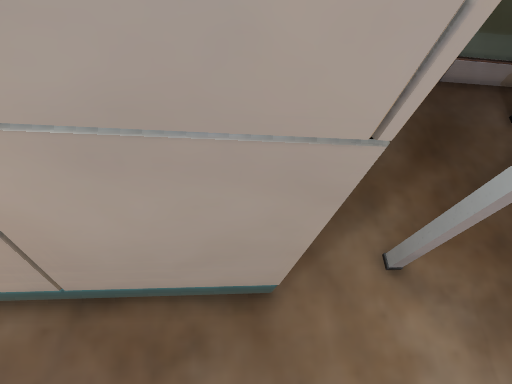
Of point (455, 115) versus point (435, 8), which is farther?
point (455, 115)

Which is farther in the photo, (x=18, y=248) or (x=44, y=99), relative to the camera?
(x=18, y=248)

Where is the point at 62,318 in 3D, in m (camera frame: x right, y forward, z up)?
(-0.329, 0.633, -0.215)

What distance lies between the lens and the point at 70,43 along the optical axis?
0.20 meters

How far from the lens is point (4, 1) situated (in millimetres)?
176

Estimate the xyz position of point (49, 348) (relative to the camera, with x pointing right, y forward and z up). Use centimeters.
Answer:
(-33.8, 60.8, -25.6)

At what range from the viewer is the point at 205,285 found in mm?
628

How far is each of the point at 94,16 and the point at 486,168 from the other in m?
1.03

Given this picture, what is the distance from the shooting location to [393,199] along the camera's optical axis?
2.848 ft

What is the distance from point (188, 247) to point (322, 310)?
35.9 centimetres

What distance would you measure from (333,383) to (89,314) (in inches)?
17.38

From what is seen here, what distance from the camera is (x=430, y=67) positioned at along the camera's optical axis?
0.23 m

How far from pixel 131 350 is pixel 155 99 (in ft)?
1.73

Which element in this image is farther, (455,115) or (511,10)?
(455,115)

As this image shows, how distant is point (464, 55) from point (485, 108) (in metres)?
0.17

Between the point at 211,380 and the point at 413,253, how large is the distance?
42.7 cm

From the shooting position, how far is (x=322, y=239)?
78.7cm

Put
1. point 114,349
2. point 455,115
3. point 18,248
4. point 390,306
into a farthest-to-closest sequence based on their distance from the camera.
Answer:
point 455,115 > point 390,306 > point 114,349 > point 18,248

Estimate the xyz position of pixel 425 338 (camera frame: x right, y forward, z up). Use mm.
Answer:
(327, 718, -283)

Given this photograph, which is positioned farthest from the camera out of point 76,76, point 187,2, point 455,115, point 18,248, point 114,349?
point 455,115

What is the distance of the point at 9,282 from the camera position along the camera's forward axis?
541 mm

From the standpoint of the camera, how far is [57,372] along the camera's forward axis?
0.59m

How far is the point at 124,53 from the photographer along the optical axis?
8.12 inches
